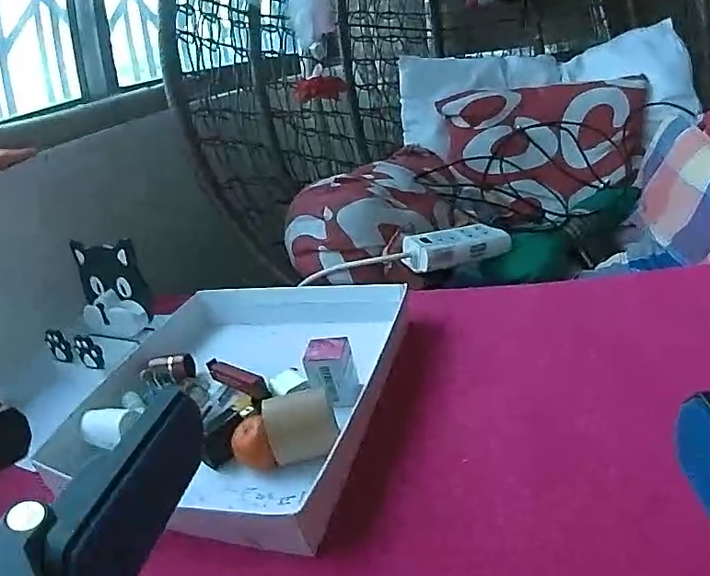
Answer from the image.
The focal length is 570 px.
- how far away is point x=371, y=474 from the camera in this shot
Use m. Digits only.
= 0.382
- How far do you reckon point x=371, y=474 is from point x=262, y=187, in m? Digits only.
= 0.533
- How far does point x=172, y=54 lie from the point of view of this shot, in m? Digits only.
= 0.682
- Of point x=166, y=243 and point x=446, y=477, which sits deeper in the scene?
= point x=166, y=243
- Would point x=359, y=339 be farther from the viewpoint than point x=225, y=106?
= nope
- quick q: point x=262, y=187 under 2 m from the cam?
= yep
